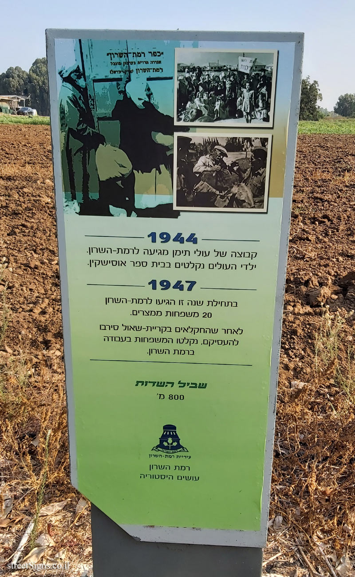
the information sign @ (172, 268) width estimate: 48 cm
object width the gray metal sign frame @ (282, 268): 47 cm
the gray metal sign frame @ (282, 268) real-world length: 107 cm
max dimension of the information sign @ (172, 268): 109 cm
